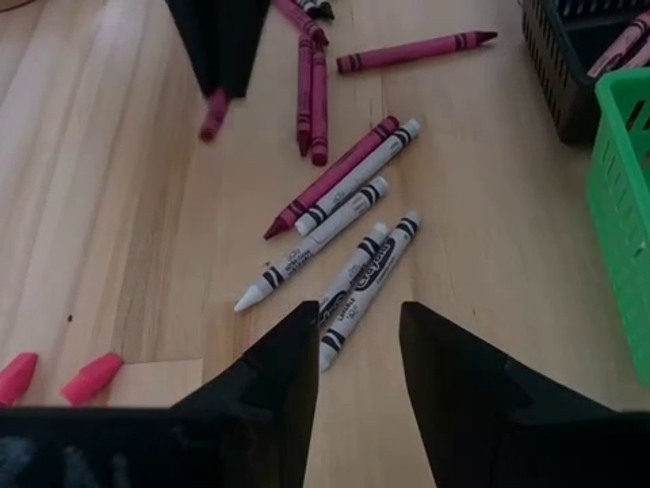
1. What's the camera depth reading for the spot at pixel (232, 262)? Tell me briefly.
Maybe 0.209m.
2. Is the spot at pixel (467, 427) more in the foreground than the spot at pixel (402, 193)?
yep
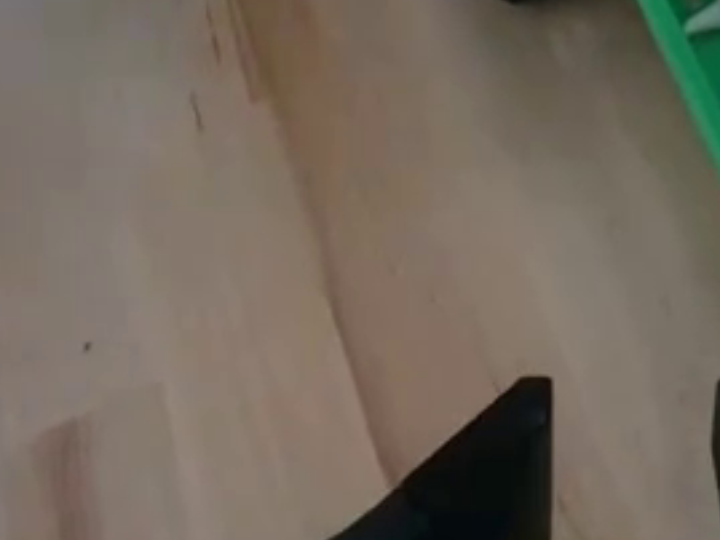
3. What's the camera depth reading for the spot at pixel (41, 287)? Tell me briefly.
Maybe 0.259m.
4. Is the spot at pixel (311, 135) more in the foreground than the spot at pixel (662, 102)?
nope
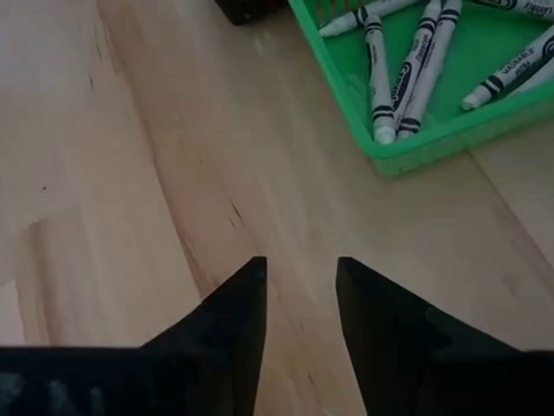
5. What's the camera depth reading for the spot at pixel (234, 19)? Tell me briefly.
Maybe 0.203m.
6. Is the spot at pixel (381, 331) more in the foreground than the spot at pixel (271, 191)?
yep
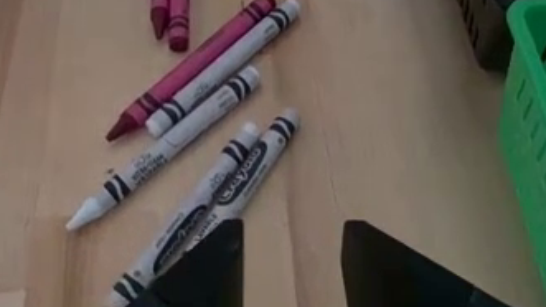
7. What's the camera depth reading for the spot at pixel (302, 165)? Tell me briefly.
Maybe 0.199m.
